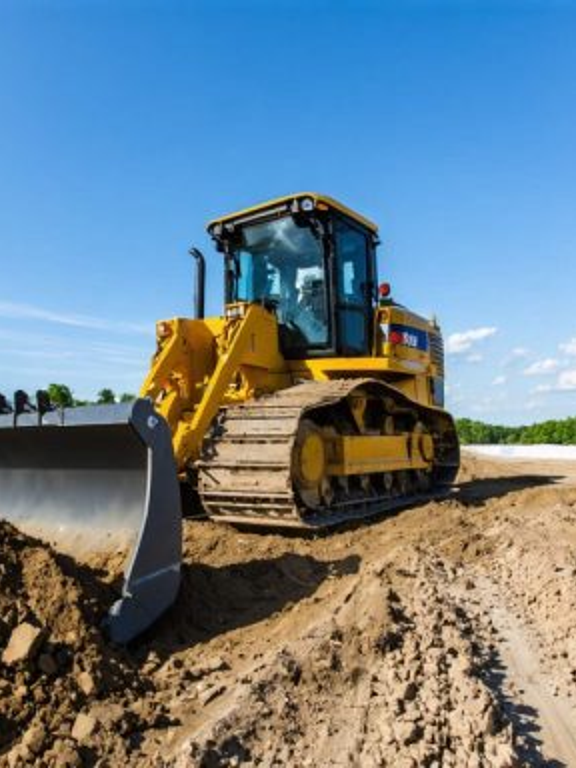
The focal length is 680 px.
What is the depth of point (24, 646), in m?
2.641
